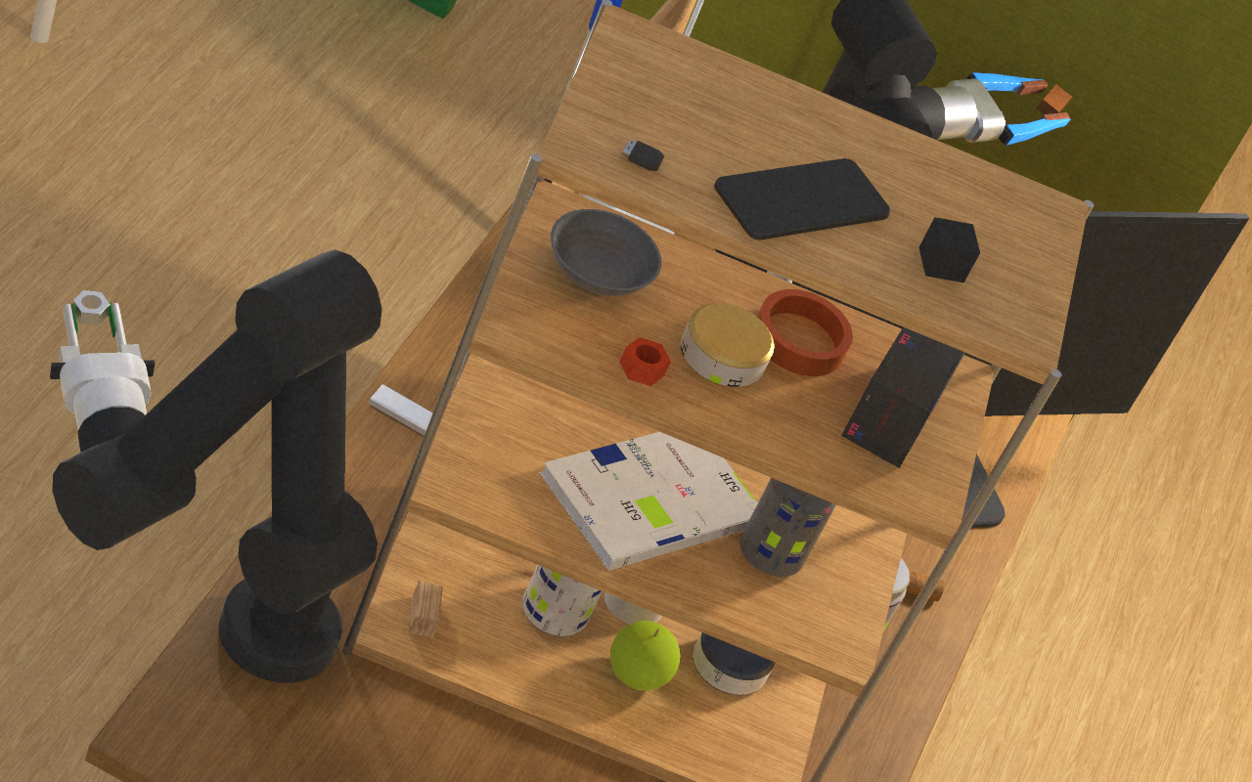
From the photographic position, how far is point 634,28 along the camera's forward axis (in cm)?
261.8

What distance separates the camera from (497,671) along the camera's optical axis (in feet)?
9.605

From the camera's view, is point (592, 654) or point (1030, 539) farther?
point (1030, 539)

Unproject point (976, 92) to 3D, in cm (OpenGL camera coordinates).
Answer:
(40.3, 34.3, -323.7)

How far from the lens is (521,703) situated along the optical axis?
2.908m

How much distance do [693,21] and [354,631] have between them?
34.75 inches

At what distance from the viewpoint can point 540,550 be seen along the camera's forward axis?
2750 mm

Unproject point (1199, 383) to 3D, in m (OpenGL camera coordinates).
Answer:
(0.951, 0.012, -4.669)

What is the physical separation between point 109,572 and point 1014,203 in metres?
1.542

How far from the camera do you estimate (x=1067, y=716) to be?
4038mm

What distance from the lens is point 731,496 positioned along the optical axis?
286.3cm

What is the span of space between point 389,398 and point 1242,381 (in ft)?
6.620

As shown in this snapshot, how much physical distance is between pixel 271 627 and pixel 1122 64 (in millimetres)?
1245

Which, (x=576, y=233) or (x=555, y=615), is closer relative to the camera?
(x=576, y=233)

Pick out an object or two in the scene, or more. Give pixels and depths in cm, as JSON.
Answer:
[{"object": "block", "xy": [949, 249], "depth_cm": 247.6}]

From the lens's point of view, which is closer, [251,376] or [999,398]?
[251,376]

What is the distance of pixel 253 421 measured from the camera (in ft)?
12.946

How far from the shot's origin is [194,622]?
287.1cm
